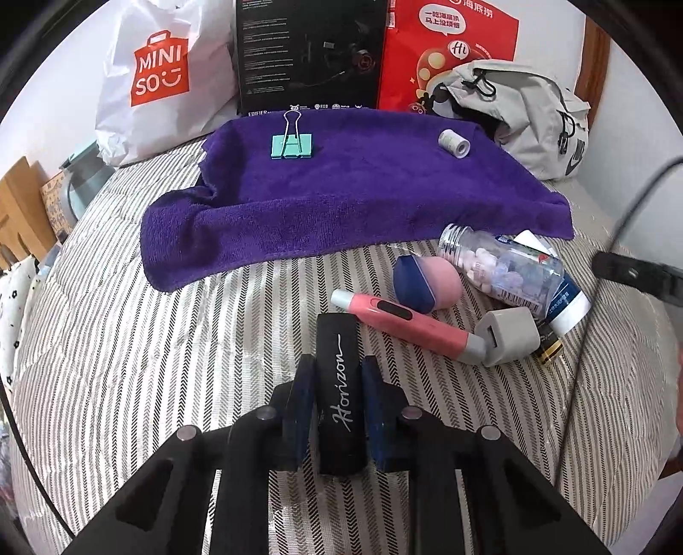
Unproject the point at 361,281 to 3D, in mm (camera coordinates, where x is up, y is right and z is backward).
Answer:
(9, 15, -159)

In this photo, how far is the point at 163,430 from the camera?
0.329ft

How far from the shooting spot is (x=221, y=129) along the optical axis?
231 mm

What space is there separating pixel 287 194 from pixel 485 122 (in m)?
0.347

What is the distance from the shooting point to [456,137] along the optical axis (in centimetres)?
25.4

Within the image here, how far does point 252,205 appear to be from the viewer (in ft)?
0.459

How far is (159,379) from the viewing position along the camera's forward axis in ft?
0.381

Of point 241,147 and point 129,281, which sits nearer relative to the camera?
point 129,281

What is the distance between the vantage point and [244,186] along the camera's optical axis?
8.18 inches

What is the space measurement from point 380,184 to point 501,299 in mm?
142

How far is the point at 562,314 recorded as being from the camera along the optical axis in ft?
0.405

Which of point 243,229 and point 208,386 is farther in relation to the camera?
point 243,229

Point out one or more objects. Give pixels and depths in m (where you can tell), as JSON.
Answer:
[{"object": "small white roll", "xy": [453, 144], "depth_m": 0.256}, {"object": "plush purple towel", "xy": [342, 192]}, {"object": "teal binder clip", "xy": [293, 145], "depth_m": 0.234}, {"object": "striped quilt", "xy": [128, 363], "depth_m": 0.119}, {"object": "black case", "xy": [340, 384], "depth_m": 0.108}]

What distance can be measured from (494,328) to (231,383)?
5.41 inches

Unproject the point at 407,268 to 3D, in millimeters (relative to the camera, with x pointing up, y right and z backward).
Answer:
(15, 39, -142)

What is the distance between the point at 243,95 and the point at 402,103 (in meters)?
0.240

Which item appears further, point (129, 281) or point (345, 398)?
point (129, 281)

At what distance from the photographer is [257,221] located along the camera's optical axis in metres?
0.144
